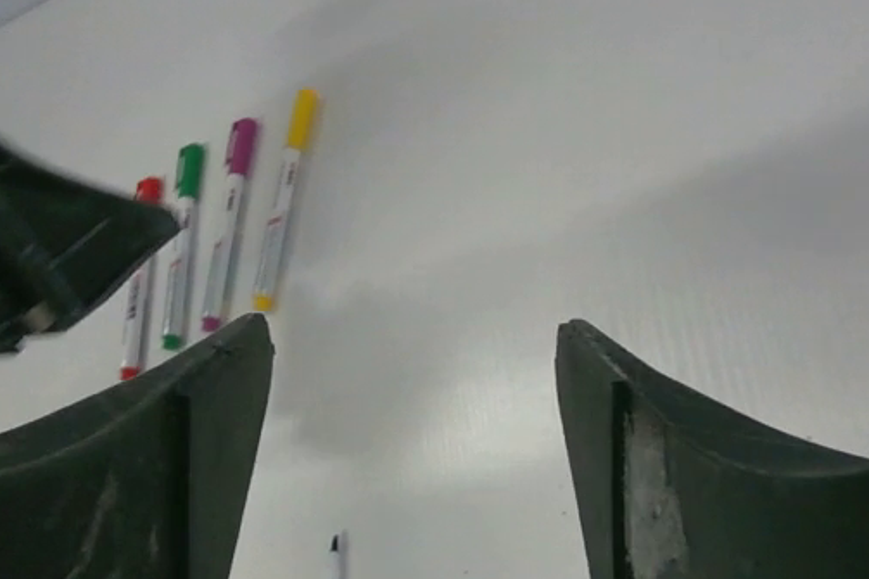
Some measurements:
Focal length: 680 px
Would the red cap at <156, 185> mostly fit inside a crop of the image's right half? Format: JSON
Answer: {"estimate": "no"}
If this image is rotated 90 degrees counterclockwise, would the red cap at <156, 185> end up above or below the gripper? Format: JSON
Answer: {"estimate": "below"}
